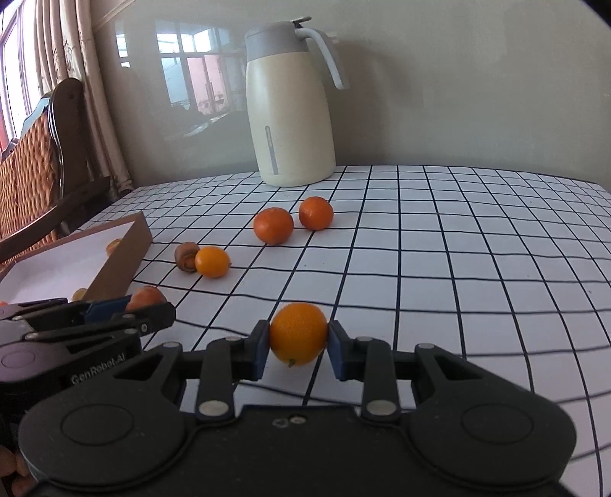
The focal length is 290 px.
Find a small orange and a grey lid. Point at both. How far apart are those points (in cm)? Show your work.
Small orange: pixel (315, 209), depth ~ 30.0 cm
Grey lid: pixel (274, 38), depth ~ 32.2 cm
Difference in the image plane ~ 27.3 cm
Depth difference = 32.2 - 30.0 = 2.2 cm
Total distance = sqrt(difference in the image plane**2 + depth difference**2) = sqrt(27.3**2 + 2.2**2) = 27.4 cm
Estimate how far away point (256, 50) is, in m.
0.341
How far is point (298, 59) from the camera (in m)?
0.343
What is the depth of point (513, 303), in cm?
17.4
